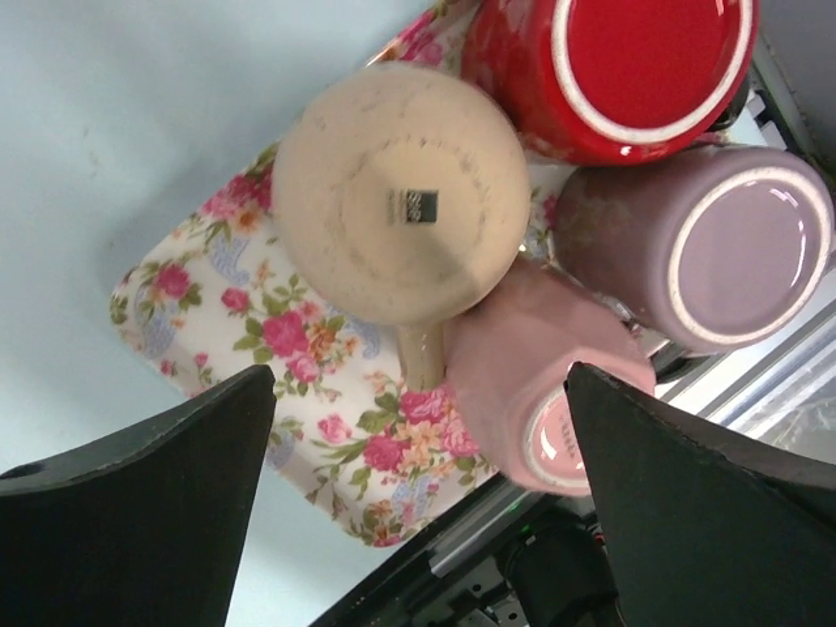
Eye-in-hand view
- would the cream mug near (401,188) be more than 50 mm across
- Yes.
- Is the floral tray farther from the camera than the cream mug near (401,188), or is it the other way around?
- The floral tray.
